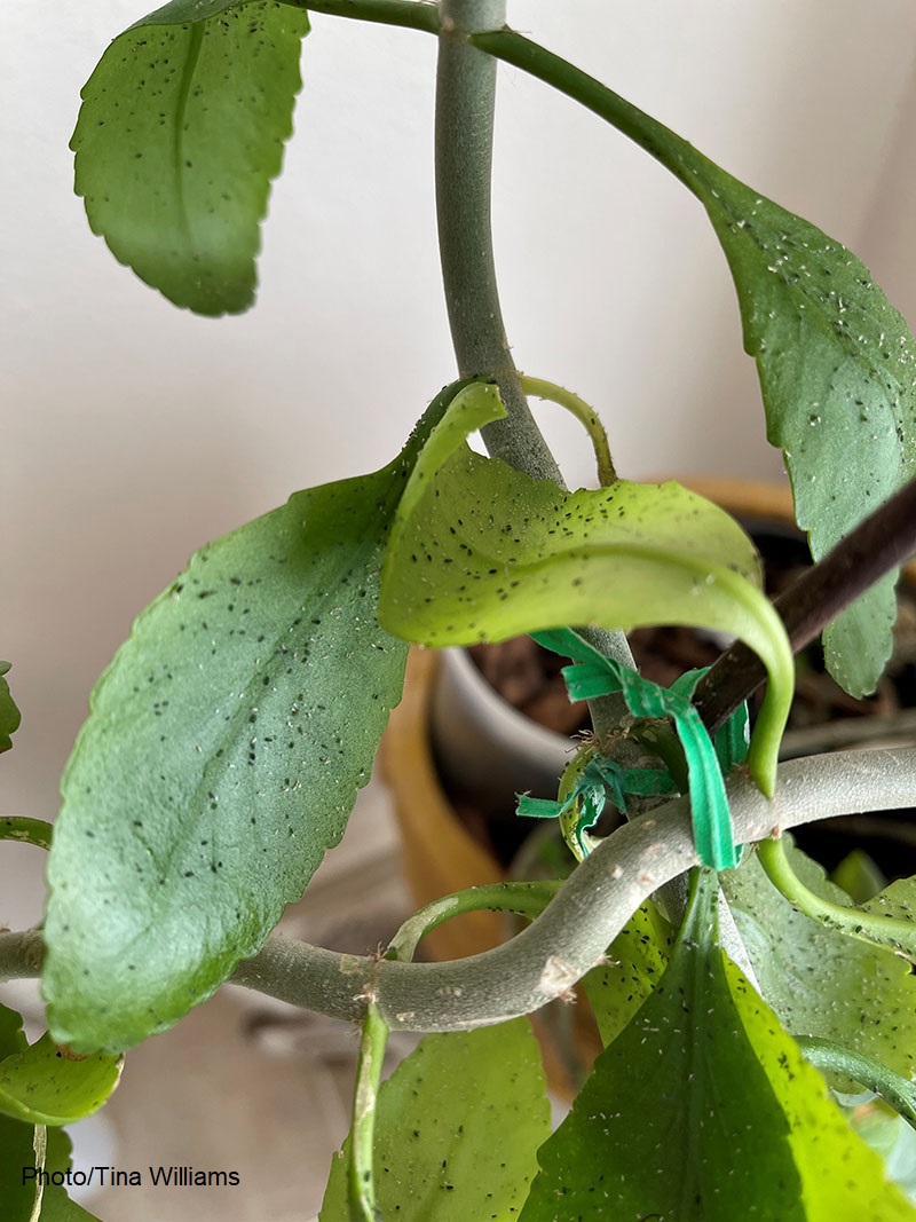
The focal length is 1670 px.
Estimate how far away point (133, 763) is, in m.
0.230
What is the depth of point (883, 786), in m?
0.237
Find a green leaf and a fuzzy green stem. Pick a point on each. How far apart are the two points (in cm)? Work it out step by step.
Green leaf: pixel (220, 761), depth ≈ 24.0 cm
Fuzzy green stem: pixel (581, 417), depth ≈ 29.6 cm
Gap across the image ≈ 7.9 cm
Depth gap = 29.6 − 24.0 = 5.6 cm
Distance = √(gap across the image² + depth gap²) = √(7.9² + 5.6²) = 9.7 cm
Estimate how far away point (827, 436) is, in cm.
25.6
